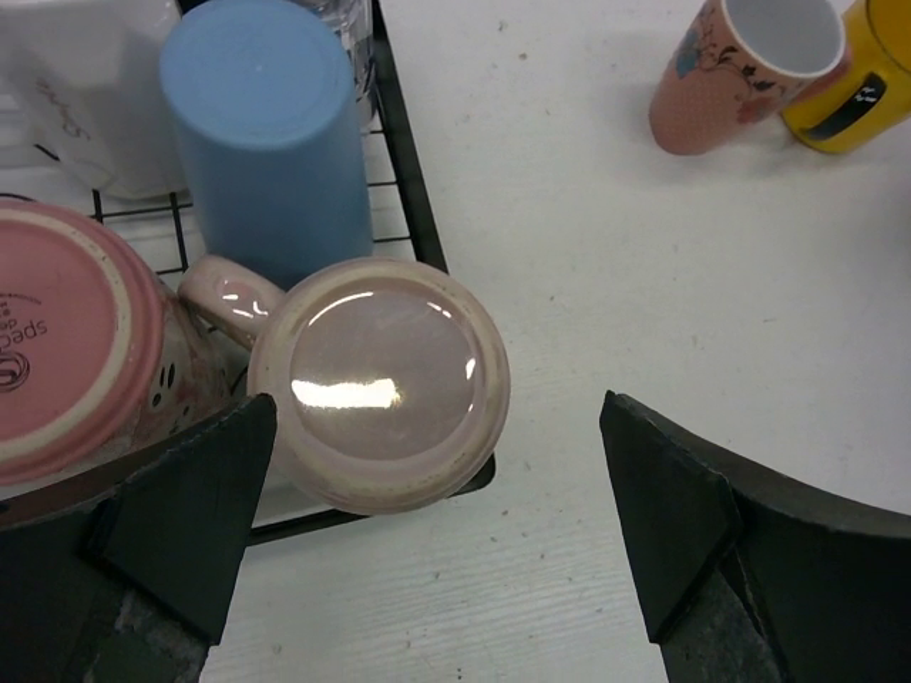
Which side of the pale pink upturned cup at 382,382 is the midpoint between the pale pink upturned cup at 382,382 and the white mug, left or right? left
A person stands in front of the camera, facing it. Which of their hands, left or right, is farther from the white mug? left
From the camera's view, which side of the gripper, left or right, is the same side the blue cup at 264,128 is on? left
